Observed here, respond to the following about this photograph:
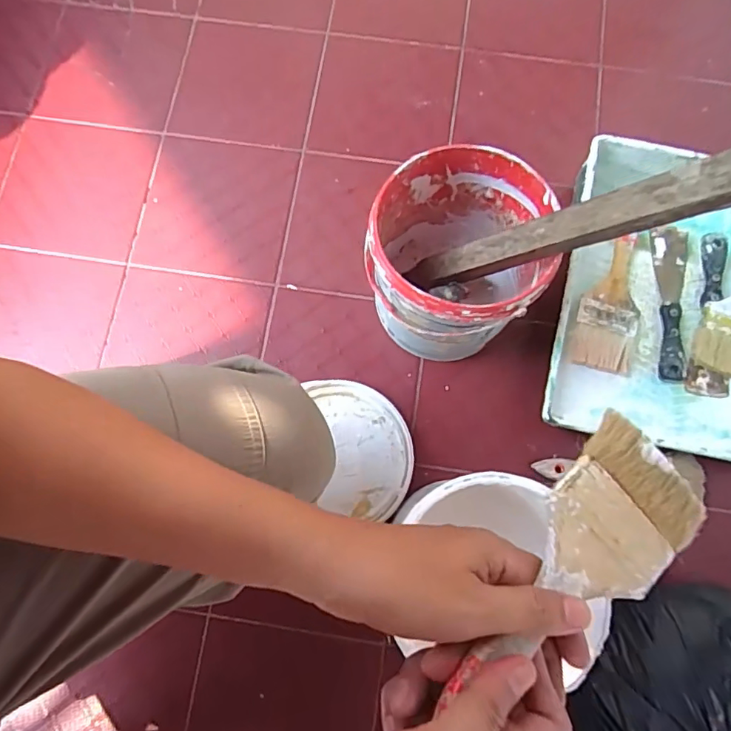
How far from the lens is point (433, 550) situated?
25.3 centimetres

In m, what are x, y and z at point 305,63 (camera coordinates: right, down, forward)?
(-0.088, -0.441, 0.751)

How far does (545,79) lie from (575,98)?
0.052 metres

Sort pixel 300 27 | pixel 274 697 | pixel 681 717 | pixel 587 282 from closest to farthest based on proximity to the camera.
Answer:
1. pixel 681 717
2. pixel 274 697
3. pixel 587 282
4. pixel 300 27

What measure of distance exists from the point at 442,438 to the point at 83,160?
638 mm

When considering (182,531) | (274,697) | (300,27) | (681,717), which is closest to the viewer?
(182,531)

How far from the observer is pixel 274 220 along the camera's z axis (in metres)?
0.696

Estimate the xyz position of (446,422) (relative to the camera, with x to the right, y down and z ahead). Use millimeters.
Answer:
(100, 70, 630)

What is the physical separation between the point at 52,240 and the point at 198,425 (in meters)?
0.502

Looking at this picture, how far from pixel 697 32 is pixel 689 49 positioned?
37mm

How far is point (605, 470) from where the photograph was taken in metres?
0.286

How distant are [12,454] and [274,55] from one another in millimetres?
702

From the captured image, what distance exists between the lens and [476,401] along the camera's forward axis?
2.055 ft

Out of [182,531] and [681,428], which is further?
[681,428]

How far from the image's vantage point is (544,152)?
2.509 ft

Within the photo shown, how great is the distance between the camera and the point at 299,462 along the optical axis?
0.379 metres

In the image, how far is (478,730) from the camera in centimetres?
22.1

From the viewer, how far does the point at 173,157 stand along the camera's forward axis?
0.725m

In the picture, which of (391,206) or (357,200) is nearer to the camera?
(391,206)

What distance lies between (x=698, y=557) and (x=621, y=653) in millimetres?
211

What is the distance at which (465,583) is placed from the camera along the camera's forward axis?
0.241 m

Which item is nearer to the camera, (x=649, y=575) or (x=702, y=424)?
(x=649, y=575)

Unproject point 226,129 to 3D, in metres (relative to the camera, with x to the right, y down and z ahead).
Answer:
(-0.197, -0.334, 0.728)
